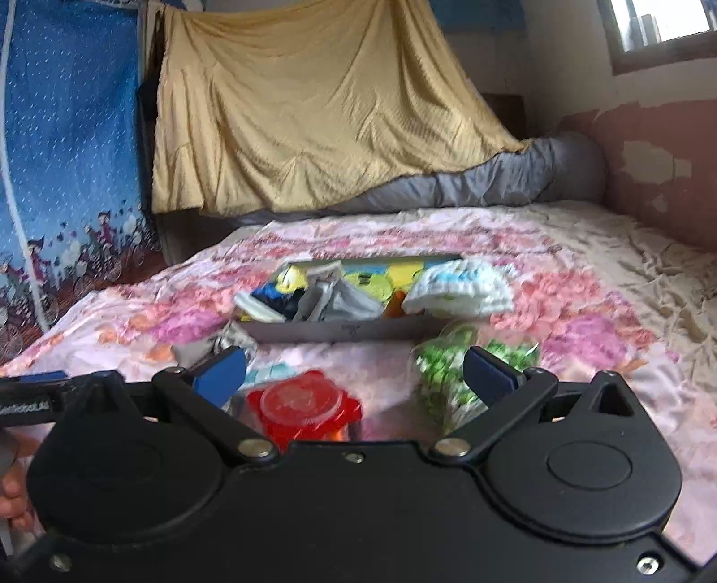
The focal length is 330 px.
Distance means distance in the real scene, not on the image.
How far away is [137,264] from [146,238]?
0.139m

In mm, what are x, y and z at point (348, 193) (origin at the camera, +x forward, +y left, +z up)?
(1176, 45, 311)

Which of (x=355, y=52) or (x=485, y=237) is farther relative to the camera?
(x=355, y=52)

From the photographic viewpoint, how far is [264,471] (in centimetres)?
5.3

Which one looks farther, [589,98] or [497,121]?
[497,121]

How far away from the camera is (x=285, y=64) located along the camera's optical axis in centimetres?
146.4

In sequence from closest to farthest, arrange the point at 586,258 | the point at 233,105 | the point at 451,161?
the point at 586,258 < the point at 451,161 < the point at 233,105

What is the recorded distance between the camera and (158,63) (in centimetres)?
130.3

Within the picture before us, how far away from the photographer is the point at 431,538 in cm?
3.9

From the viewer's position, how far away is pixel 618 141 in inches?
34.69

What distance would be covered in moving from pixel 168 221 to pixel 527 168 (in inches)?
63.75

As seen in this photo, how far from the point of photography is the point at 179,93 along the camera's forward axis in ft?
3.936

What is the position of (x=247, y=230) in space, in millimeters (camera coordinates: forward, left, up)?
(1300, 463, 204)

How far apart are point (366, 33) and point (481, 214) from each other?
1.171m

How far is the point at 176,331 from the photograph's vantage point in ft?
1.857

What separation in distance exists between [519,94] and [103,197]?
213.9cm

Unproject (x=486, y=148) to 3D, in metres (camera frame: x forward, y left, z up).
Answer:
(1.100, -0.455, 0.482)

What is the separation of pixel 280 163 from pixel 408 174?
1.729ft

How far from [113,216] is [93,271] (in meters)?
0.267

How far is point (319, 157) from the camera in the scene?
127.7 cm

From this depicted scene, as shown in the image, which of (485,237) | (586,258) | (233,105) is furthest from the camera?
(233,105)

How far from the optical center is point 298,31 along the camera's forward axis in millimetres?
1441

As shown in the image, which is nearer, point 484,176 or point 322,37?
point 484,176
